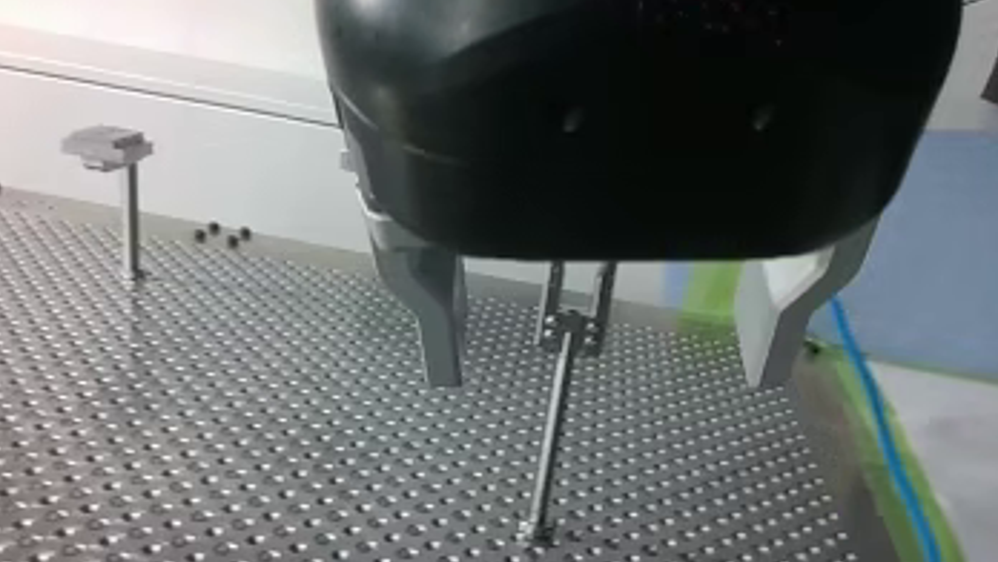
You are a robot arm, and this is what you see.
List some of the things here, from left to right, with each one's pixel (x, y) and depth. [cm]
1. metal post with clamp: [107, 147], 59.5 cm
2. metal post with clamp: [569, 334], 40.7 cm

